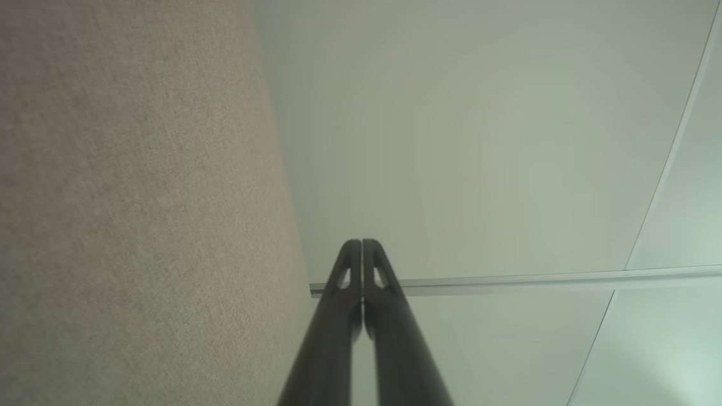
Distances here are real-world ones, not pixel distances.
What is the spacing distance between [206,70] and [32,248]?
6.75 inches

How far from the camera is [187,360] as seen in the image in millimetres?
209

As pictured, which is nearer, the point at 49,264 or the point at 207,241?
the point at 49,264

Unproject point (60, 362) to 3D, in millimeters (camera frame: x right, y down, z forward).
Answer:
(-134, 71, 133)

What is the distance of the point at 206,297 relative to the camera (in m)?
0.231

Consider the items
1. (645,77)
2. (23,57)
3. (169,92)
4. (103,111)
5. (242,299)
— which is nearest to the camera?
(23,57)

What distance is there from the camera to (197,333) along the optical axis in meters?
0.219

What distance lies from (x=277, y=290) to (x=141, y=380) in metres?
0.201

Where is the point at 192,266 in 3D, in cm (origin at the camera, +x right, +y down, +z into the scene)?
(-11.7, 4.4, 21.6)

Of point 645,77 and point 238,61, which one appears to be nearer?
point 238,61

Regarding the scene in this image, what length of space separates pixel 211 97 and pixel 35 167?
5.61 inches

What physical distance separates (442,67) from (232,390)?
1.823ft

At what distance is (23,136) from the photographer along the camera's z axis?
0.120 meters

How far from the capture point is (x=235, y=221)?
0.905 feet

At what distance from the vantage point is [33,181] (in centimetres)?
12.4

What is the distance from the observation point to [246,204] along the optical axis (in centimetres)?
29.8

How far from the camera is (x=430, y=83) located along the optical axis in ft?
1.858

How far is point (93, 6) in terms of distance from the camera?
0.480 feet

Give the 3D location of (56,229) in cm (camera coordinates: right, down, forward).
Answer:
(-13.3, 1.1, 13.2)

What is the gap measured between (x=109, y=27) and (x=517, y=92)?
23.61 inches

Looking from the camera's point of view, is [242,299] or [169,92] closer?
[169,92]

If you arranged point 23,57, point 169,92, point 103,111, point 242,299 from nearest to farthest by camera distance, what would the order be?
point 23,57 < point 103,111 < point 169,92 < point 242,299

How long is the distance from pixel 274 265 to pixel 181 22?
0.827ft
